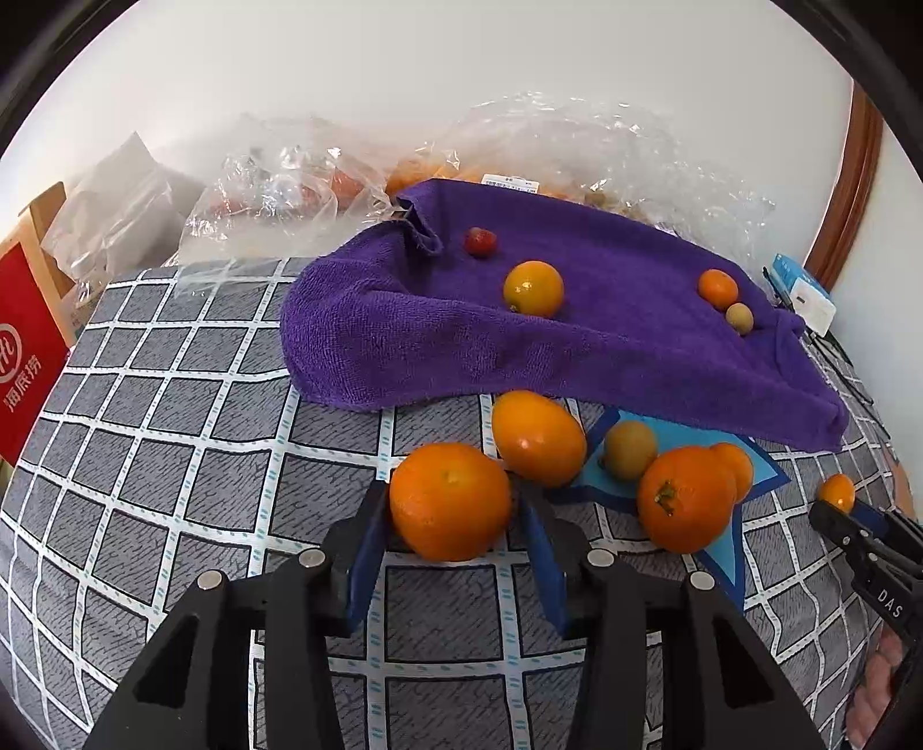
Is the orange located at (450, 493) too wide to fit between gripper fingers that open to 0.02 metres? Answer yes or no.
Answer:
Yes.
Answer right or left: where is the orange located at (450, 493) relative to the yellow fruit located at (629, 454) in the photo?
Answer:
Left.
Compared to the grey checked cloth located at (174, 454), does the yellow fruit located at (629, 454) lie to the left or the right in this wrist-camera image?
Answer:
Right.
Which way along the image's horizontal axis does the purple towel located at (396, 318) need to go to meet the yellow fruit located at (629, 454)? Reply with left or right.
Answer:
Right.
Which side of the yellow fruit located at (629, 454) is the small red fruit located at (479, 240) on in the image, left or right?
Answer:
Left.
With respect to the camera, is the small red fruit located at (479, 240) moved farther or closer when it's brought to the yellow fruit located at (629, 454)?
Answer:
Closer.
